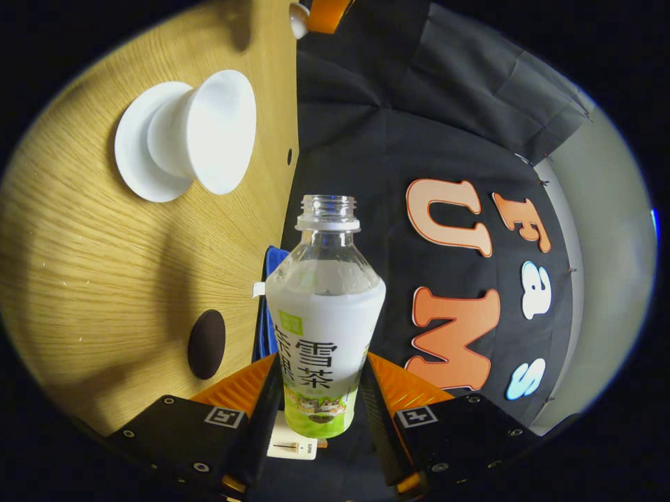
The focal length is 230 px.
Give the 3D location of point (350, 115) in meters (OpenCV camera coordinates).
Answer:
(0.069, -0.572, 0.690)

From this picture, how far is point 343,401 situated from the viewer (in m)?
0.10

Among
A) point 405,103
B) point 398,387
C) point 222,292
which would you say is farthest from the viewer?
point 405,103

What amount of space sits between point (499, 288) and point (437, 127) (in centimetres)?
74.5

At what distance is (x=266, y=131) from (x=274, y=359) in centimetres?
45.2

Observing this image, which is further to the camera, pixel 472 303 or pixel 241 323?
pixel 472 303

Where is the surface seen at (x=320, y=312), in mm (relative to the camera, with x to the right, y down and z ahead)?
(-5, 26, 80)

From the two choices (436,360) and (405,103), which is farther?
(405,103)

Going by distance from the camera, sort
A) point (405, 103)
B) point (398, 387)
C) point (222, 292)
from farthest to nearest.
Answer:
point (405, 103) > point (222, 292) > point (398, 387)

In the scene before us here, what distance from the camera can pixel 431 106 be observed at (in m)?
0.65

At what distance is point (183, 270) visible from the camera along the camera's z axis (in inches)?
7.13

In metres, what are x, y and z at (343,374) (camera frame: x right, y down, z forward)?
(0.005, 0.069, 0.095)

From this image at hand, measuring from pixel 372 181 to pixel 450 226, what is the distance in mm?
279

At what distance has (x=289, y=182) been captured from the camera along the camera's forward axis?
0.62 m

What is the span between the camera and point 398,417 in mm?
60

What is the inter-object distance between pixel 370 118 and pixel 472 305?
79.1 centimetres

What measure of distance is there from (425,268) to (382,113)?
682 mm

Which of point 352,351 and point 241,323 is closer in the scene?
point 352,351

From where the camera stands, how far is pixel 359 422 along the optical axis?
395mm

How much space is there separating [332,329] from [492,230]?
2.513 feet

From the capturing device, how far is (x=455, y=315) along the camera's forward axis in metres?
0.50

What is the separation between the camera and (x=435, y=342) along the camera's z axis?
1.538 feet

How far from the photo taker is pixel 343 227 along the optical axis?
0.302 ft
